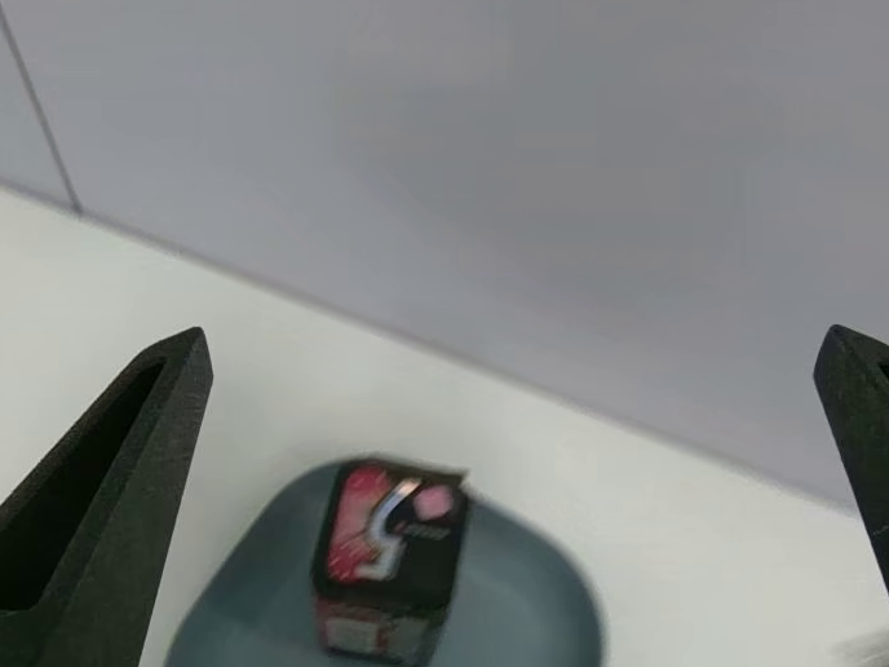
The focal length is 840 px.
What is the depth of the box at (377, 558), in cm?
24.8
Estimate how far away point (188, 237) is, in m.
0.390
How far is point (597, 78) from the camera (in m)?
0.240
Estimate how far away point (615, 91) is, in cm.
24.1
